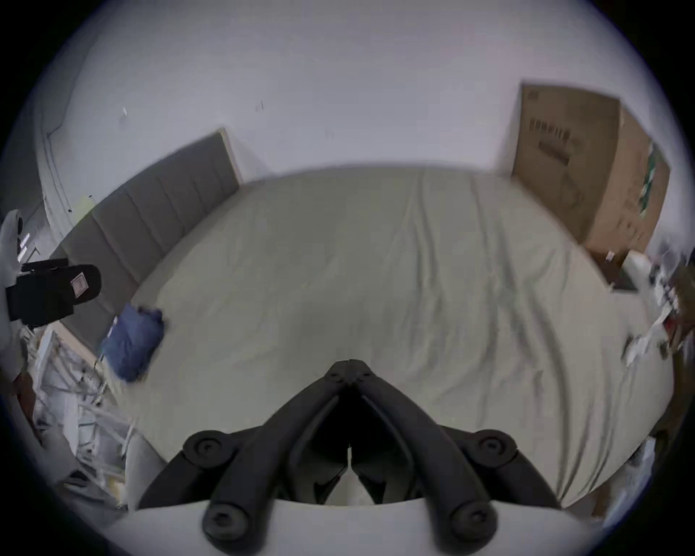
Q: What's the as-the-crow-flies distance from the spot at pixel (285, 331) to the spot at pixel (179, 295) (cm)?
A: 36.0 cm
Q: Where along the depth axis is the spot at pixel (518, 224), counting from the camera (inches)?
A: 17.3 in
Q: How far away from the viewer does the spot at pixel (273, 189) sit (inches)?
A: 33.2 in
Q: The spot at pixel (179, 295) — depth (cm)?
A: 42.7 cm
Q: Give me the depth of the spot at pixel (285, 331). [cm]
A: 32.3 cm
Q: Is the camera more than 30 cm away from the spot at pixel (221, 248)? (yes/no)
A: yes
